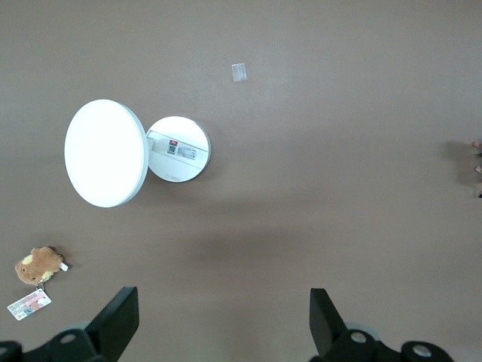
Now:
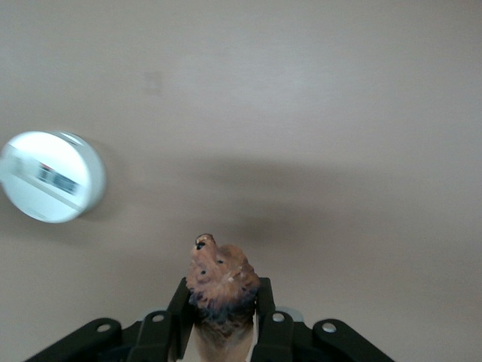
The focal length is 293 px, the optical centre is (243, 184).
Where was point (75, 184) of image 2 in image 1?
[196, 151]
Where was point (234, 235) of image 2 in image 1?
[310, 170]
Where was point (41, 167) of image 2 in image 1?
[171, 143]
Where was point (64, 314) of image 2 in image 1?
[188, 261]
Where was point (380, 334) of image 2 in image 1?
[425, 224]
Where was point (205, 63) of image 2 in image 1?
[275, 52]
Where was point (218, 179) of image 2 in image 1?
[294, 131]
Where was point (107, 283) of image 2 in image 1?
[220, 228]
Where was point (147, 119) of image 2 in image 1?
[239, 97]
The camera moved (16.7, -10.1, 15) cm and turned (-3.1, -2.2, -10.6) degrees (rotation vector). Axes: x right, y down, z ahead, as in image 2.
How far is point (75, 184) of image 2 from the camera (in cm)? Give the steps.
Match in image 1: (196, 151)
Lens distortion: small
Without the rotation = (196, 151) rotated by (3.1, 2.2, 10.6) degrees = (215, 128)
Shift in x = 215 - 75 = 140 px
Pixels from centre = 215 - 243 = -28 px
Depth = (focal length * move right - pixels from centre * move ahead) / shift = (293 * 16.7 - (-28) * 15) / 140 = (4893.1 - (-420)) / 140 = 5313.1 / 140 = 38.0 cm
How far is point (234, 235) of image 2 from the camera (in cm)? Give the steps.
Match in image 1: (310, 170)
Lens distortion: small
Without the rotation = (310, 170) rotated by (3.1, 2.2, 10.6) degrees = (325, 168)
Shift in x = 325 - 234 = 91 px
Pixels from centre = 325 - 243 = 82 px
Depth = (focal length * move right - pixels from centre * move ahead) / shift = (293 * 16.7 - 82 * 15) / 91 = (4893.1 - 1230) / 91 = 3663.1 / 91 = 40.3 cm
